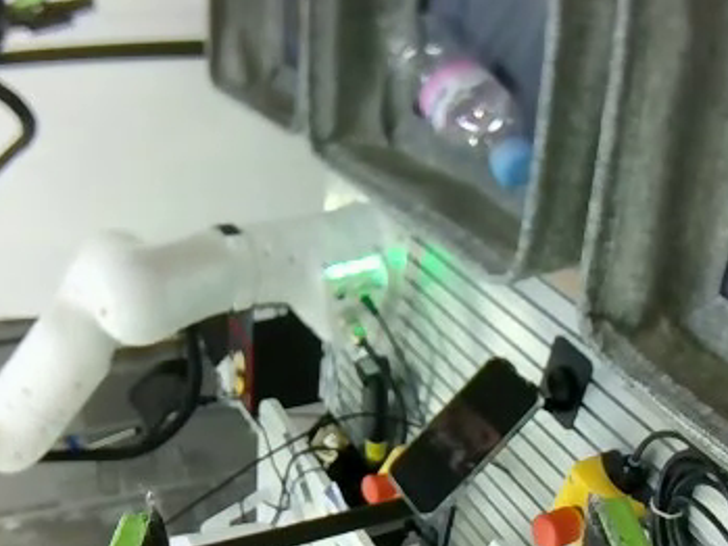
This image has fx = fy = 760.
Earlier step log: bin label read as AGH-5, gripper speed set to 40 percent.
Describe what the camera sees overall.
A white robot arm with a glowing green light at its base stands beside a ridged metallic surface. Grey fuzzy-looking bins run along the upper right, and one holds a clear plastic bottle. A phone-like device, black cables and yellow and red control boxes are near the bottom.
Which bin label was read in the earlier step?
AGH-5
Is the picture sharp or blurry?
The picture is somewhat blurry, with soft edges and little fine detail.
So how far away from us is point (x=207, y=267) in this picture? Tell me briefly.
By my estimate, point (x=207, y=267) is 0.953 metres from the camera.
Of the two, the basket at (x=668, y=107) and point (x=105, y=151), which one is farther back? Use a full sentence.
Between the basket at (x=668, y=107) and point (x=105, y=151), the more distant from the lens is point (x=105, y=151).
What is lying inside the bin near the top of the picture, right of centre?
It is a clear plastic bottle with a blue cap and a pink and white label.
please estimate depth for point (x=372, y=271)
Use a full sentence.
From where the picture was taken, point (x=372, y=271) is about 1.002 metres away.
